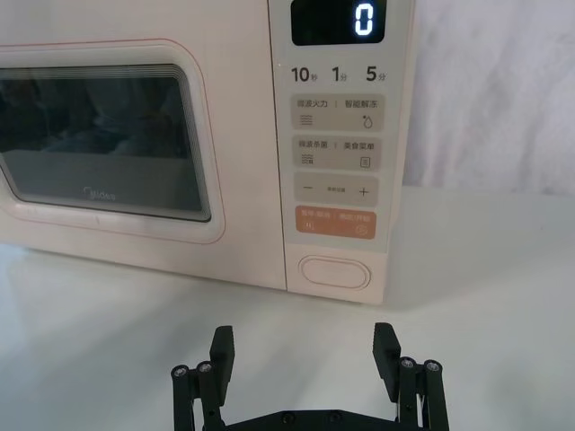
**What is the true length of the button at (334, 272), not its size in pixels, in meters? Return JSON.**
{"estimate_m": 0.057}

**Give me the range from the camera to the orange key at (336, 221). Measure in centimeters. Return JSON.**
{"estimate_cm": 25.6}

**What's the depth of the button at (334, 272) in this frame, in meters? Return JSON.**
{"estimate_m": 0.279}

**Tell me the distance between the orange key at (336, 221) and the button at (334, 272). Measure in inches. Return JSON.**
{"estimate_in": 1.8}

